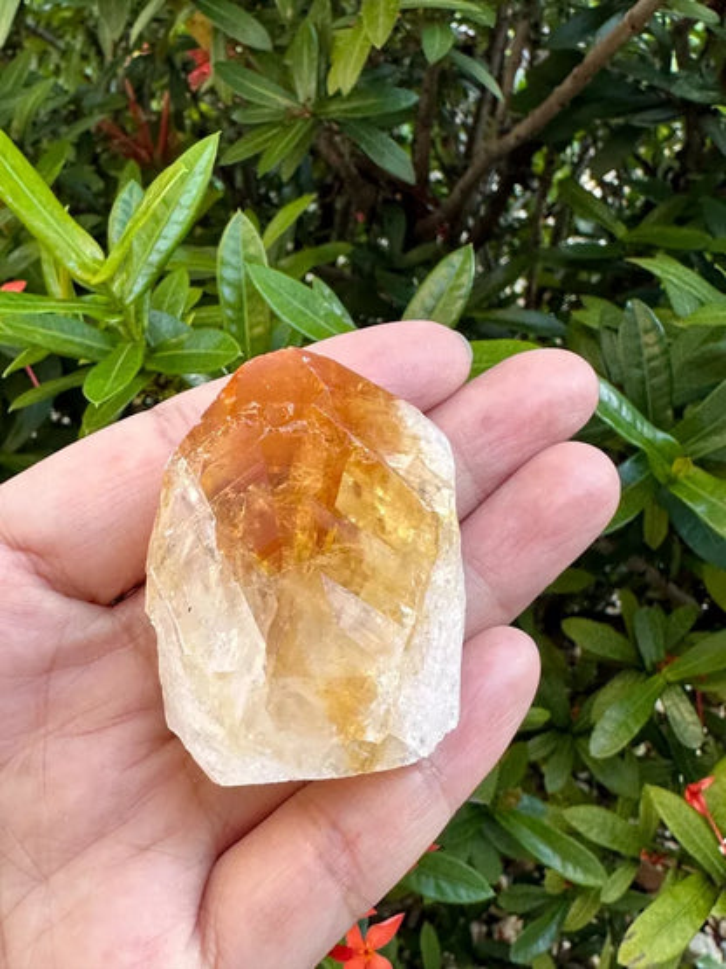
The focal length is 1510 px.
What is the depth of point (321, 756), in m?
0.397
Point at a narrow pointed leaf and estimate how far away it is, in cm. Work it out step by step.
Pixel: (554, 847)
Opposite edges: (498, 812), (604, 880)
Size in the image = sqrt((604 - 498)**2 + (880 - 812)**2) = 126 px
Actual size ~ 4.1 cm
Depth = focal length * actual size / size in the image = 1510 * 4.1 / 126 = 49.1 cm
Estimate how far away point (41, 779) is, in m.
0.419
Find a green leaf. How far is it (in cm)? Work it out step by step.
Pixel: (159, 222)
Opposite edges: (116, 292), (215, 135)
Size in the image = sqrt((215 - 116)**2 + (292 - 135)**2) = 186 px
Actual size ~ 5.2 cm
Depth = focal length * actual size / size in the image = 1510 * 5.2 / 186 = 42.2 cm
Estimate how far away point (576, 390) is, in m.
0.438
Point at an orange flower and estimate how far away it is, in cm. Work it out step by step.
Pixel: (367, 945)
Opposite edges: (335, 961), (404, 917)
Size in the image = sqrt((404 - 335)**2 + (961 - 917)**2) = 82 px
Actual size ~ 2.4 cm
Depth = focal length * actual size / size in the image = 1510 * 2.4 / 82 = 44.2 cm
